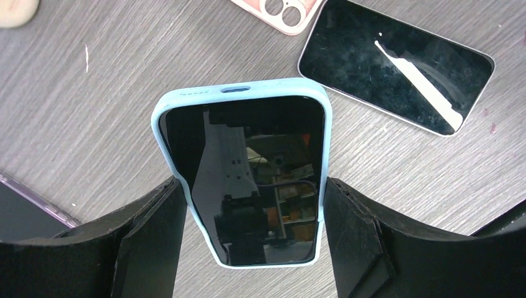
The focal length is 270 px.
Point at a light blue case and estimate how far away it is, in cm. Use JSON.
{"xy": [294, 86], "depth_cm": 10.2}
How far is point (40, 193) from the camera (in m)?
0.300
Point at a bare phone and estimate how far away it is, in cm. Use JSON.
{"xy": [33, 218], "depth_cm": 29.7}
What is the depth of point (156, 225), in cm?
9.7
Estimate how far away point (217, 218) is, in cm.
15.3
